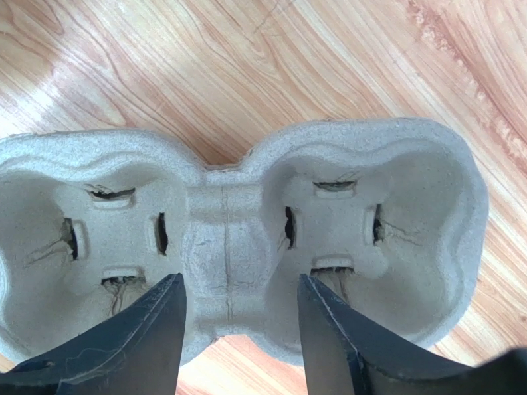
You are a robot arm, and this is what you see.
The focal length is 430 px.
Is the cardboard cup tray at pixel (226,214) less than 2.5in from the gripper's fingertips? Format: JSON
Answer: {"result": true}
